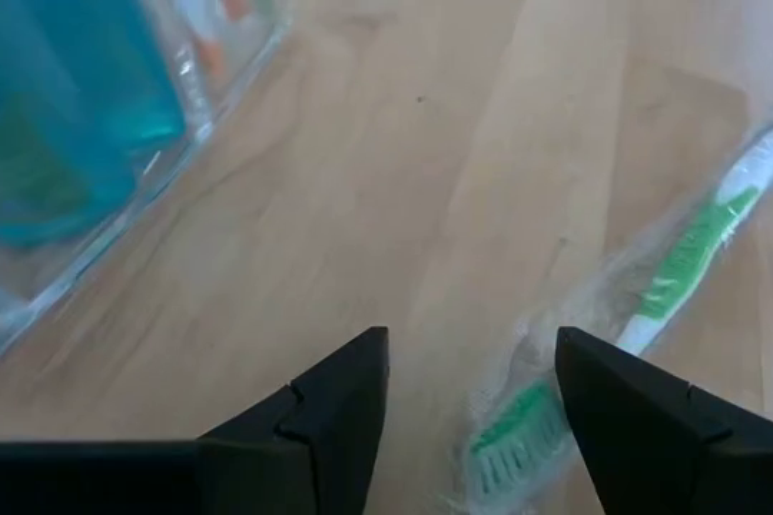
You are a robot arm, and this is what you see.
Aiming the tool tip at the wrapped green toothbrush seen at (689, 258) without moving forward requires 0.060 meters right and 0.014 meters up.
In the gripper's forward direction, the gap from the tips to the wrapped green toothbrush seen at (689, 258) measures 0.021 meters.
